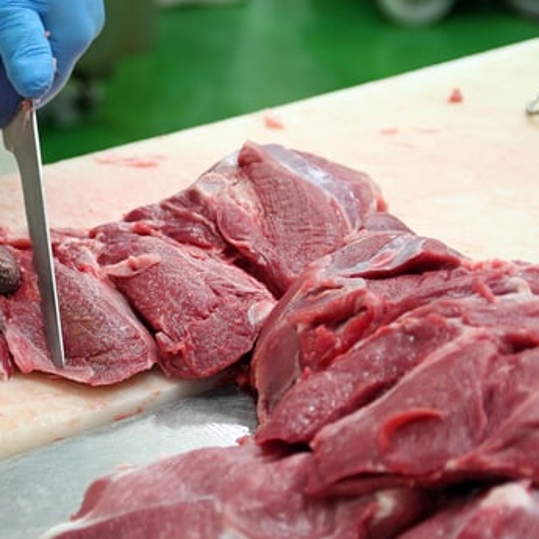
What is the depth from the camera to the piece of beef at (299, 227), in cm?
94.5
